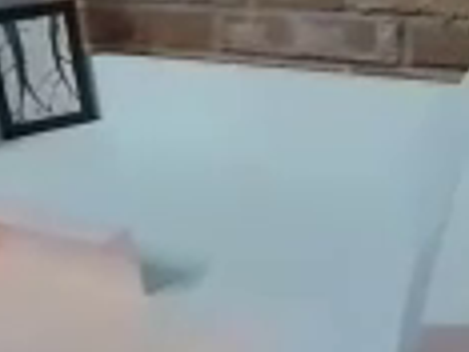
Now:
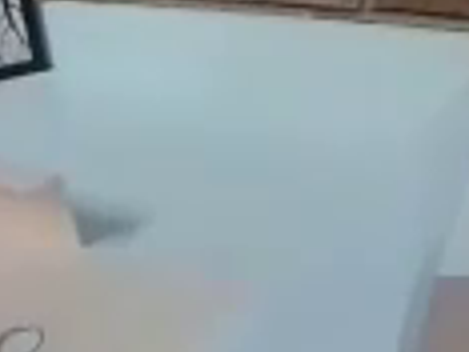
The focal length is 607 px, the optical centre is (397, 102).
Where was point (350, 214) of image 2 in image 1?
[399, 264]
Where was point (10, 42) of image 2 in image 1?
[60, 93]
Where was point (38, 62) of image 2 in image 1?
[87, 113]
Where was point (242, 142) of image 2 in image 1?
[291, 193]
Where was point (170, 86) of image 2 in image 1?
[217, 137]
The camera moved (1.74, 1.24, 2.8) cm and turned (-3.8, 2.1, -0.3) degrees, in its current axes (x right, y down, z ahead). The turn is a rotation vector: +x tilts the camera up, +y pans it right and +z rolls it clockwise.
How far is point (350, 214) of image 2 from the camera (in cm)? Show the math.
In image 1: (399, 264)
Lens distortion: small
With the camera's turn undone = (399, 264) rotated by (3.8, -2.1, 0.3) degrees = (376, 222)
Shift in x = 376 - 350 = 26 px
Pixels from centre = 376 - 397 = -21 px
Depth = (focal length * move right - pixels from centre * move ahead) / shift = (607 * 1.74 - (-21) * 2.8) / 26 = (1056.18 - (-58.8)) / 26 = 1114.98 / 26 = 42.9 cm
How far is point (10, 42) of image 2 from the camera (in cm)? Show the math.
In image 1: (60, 93)
Lens distortion: too large to triangulate
Depth ~ 63.1 cm
